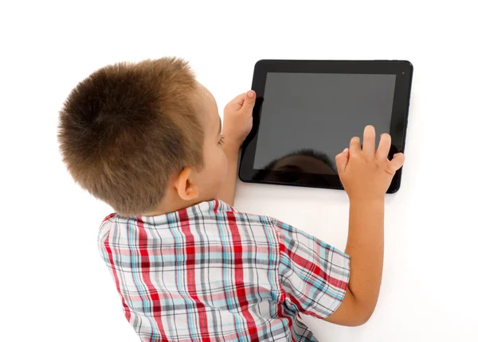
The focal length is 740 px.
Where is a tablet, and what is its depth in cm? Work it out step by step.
Location: (322, 117)
Endpoints: (242, 152), (411, 77)
Apparent size = √((411 - 242)² + (152 - 77)²) = 185 px
Real size ≈ 28.3 cm
Distance from the camera = focal length · real size / apparent size = 740 · 28.3 / 185 = 113.2 cm
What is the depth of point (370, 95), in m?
1.108
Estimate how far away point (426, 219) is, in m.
1.063
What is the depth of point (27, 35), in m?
1.402
